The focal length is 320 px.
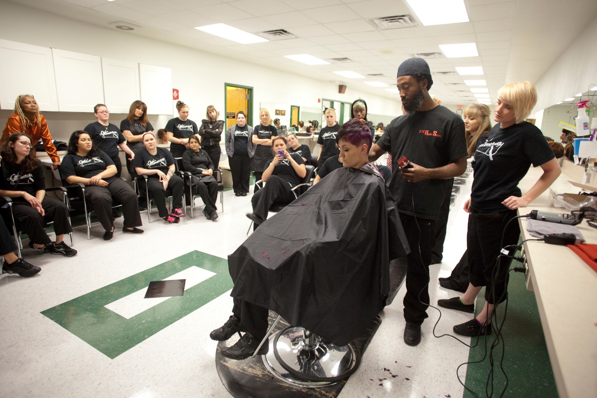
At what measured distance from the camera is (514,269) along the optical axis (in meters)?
1.49

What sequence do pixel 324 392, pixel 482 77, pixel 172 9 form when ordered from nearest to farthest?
pixel 324 392, pixel 172 9, pixel 482 77

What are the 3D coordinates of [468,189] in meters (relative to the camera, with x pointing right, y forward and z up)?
(3.46, 6.50, 0.20)

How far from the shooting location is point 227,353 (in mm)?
1607

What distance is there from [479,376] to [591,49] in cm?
457

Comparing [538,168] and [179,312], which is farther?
[538,168]

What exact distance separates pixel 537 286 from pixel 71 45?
613 cm

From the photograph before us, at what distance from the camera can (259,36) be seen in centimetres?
547

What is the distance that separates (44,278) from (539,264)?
325 cm

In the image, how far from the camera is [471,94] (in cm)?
1354

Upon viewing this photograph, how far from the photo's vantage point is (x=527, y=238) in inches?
54.4

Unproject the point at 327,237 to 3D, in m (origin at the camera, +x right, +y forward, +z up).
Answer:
(0.13, 1.46, -0.18)

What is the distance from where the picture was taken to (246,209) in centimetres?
472

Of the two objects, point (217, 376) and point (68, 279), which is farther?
point (68, 279)

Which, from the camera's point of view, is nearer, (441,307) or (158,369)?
(158,369)

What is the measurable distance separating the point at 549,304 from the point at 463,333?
4.09 feet

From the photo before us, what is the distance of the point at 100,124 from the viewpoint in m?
4.05

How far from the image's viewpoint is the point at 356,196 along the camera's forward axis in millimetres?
1597

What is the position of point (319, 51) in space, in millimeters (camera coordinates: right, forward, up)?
(413, 6398, 2963)

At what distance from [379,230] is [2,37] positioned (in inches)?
211

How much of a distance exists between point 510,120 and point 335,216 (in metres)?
1.06

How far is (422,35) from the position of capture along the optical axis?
193 inches

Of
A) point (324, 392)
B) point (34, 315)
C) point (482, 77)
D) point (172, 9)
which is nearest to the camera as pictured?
point (324, 392)
